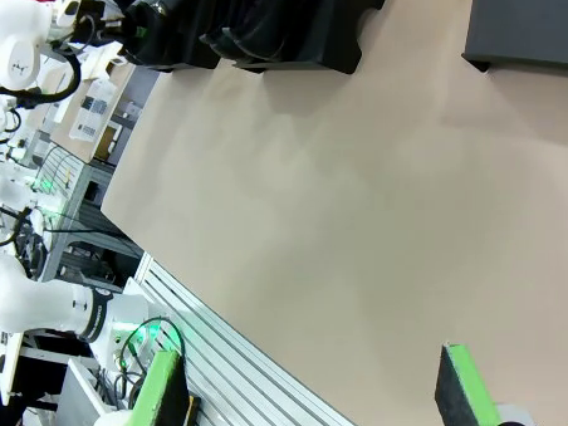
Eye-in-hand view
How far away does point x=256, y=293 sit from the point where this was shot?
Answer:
60.1 centimeters
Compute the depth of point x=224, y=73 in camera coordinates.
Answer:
88.6 centimeters
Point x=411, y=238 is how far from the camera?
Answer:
46.3 centimeters
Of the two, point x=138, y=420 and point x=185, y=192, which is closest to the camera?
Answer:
point x=138, y=420
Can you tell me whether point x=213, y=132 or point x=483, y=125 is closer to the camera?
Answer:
point x=483, y=125
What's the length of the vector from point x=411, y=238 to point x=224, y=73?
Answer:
58.1 centimeters
